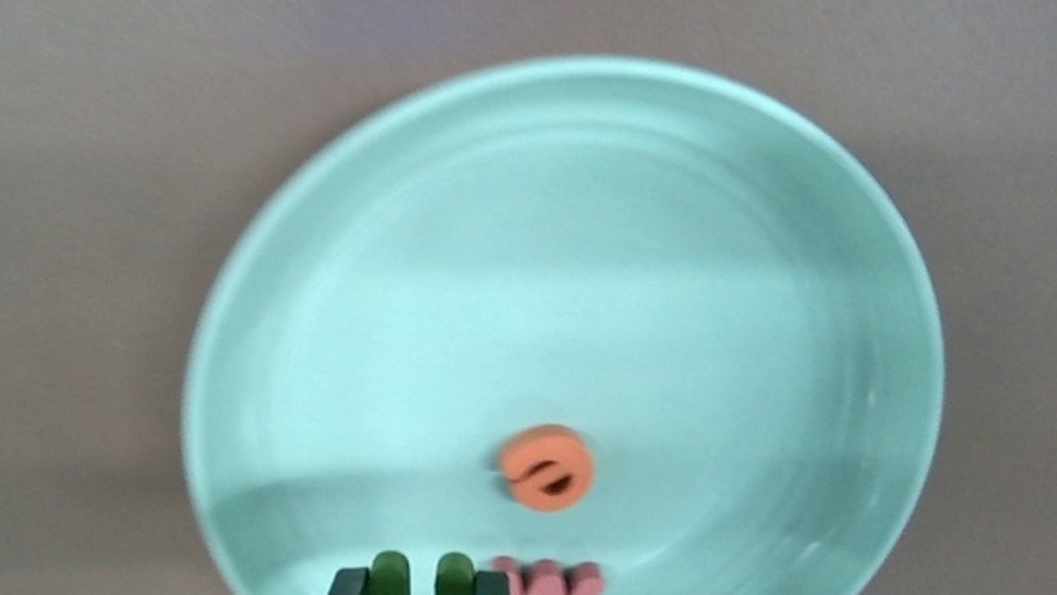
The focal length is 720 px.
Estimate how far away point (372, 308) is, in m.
0.190
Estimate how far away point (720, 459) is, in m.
0.216
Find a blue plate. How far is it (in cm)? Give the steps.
Pixel: (625, 251)
Endpoints: (207, 307), (939, 423)
Size in pixels = √((939 − 207)² + (423 − 307)²) = 741 px
Physical size ≈ 19.0 cm
Depth = focal length × physical size ÷ size in pixels = 720 × 19.0 ÷ 741 = 18.5 cm
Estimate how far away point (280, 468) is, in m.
0.199
